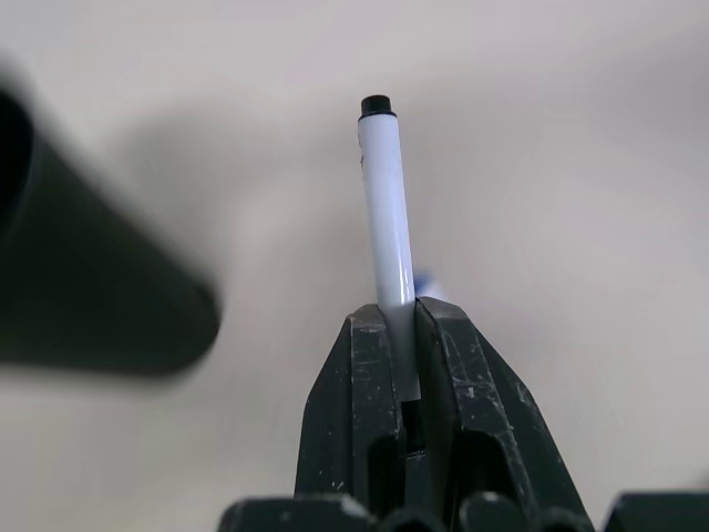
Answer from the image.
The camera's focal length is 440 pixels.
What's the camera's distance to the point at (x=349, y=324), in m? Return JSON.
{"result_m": 0.084}
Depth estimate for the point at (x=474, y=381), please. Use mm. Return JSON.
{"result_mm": 67}
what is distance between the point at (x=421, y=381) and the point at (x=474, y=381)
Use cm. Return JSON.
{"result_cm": 2.0}
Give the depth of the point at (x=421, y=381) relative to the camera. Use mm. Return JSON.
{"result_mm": 86}
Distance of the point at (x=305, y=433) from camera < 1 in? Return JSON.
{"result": false}
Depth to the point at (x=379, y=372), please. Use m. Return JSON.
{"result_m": 0.069}
